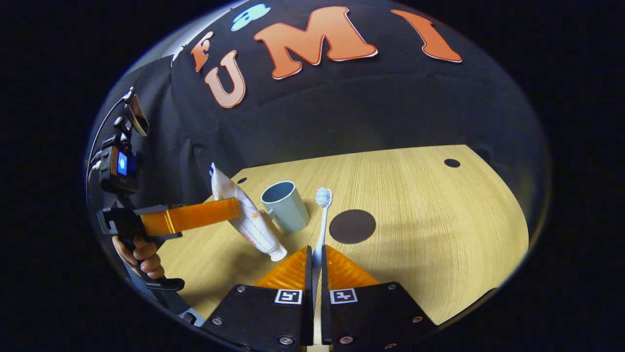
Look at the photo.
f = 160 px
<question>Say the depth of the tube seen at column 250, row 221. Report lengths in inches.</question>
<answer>The tube seen at column 250, row 221 sits about 8.5 inches away.</answer>
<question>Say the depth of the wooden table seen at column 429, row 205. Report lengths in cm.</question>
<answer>I'd say 27.7 centimeters.</answer>
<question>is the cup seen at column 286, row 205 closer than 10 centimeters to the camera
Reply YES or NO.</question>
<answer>NO.</answer>
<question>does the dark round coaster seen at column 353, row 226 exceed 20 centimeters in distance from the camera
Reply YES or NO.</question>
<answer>YES.</answer>
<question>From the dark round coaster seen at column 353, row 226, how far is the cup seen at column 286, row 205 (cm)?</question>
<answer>Close to 15.3 centimeters.</answer>
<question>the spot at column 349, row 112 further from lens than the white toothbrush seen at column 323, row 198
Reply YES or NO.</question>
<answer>YES.</answer>
